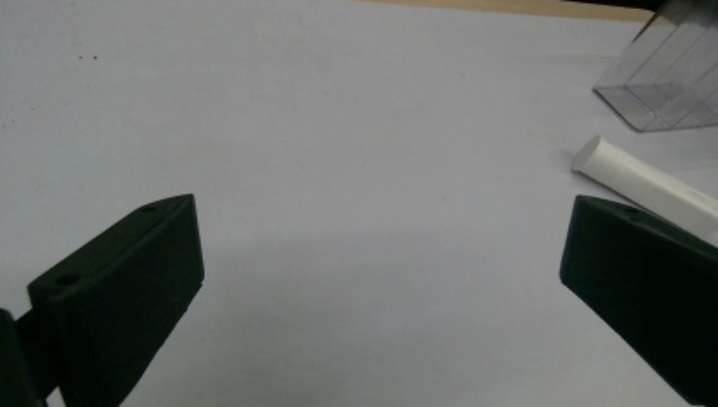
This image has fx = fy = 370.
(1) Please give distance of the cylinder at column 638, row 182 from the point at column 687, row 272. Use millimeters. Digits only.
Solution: 215
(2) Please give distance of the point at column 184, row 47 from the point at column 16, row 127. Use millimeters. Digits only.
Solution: 108
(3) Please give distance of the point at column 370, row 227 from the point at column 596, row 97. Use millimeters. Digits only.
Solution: 266
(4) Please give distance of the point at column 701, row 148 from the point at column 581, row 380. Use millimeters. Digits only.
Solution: 269
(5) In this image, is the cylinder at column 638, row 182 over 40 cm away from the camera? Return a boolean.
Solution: false
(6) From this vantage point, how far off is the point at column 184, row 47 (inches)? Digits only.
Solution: 9.7
